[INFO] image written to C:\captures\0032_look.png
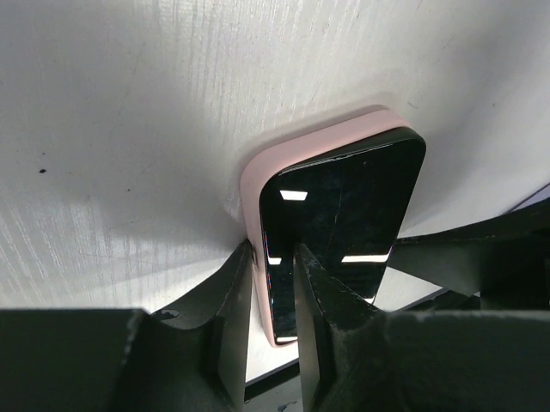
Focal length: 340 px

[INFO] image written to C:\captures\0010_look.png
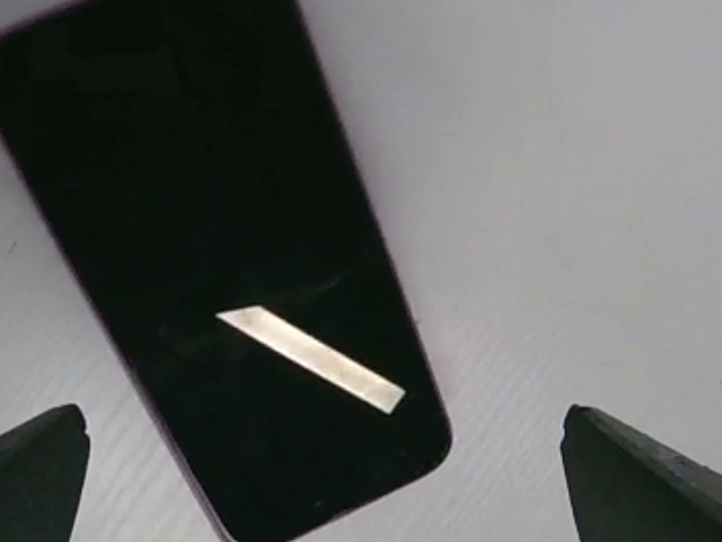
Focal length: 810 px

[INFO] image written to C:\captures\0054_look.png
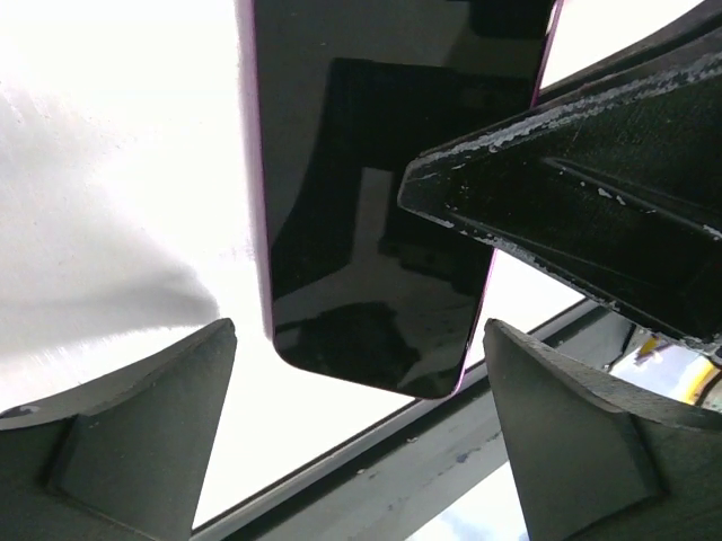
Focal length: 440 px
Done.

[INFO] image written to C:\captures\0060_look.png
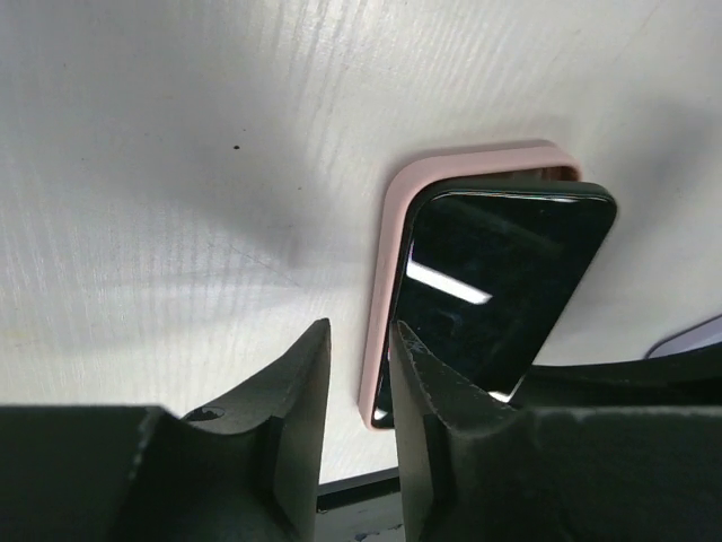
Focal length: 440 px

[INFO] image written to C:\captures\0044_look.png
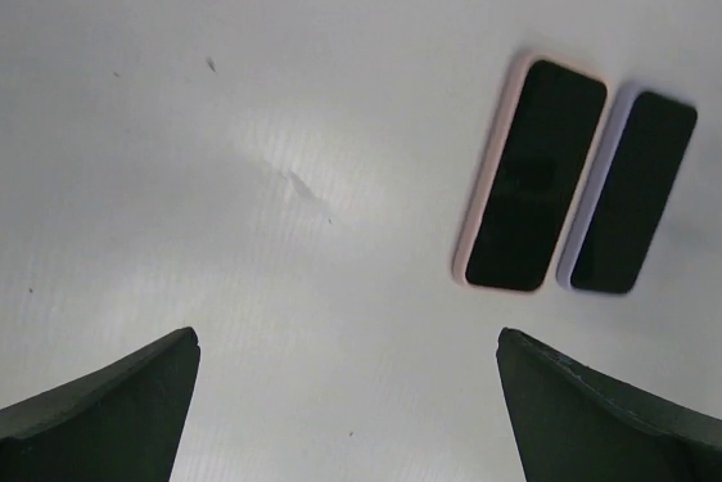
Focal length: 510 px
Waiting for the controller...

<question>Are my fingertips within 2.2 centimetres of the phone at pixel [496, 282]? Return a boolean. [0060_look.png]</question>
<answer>false</answer>
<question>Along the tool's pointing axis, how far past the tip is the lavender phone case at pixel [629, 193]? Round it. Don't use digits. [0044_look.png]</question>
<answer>nineteen centimetres</answer>
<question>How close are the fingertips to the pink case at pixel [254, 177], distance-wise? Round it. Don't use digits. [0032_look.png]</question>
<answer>four centimetres</answer>
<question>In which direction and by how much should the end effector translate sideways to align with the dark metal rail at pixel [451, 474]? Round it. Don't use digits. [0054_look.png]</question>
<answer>seven centimetres to the right</answer>
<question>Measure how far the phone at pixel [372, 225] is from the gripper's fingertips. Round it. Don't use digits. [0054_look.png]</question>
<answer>four centimetres</answer>
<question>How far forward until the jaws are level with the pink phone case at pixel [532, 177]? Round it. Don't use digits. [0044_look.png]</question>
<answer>seventeen centimetres</answer>
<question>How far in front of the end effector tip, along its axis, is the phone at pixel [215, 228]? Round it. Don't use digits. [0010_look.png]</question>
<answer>five centimetres</answer>
